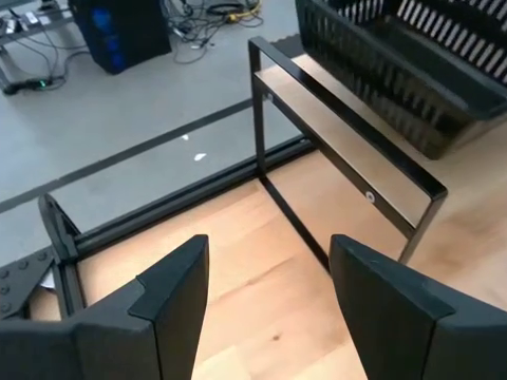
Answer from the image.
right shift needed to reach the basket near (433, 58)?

yes

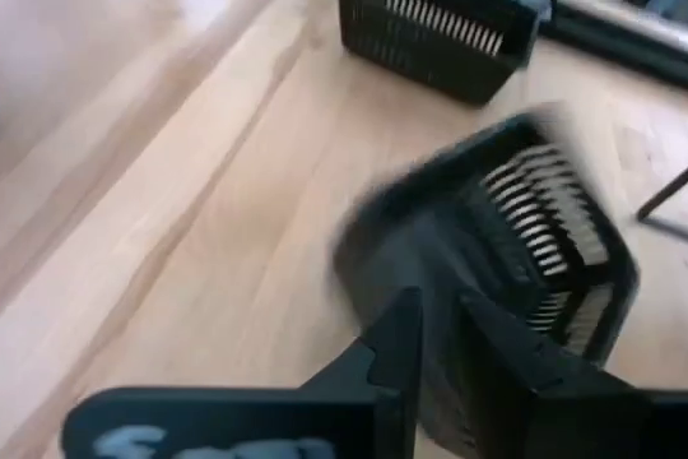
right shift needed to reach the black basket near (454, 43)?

yes

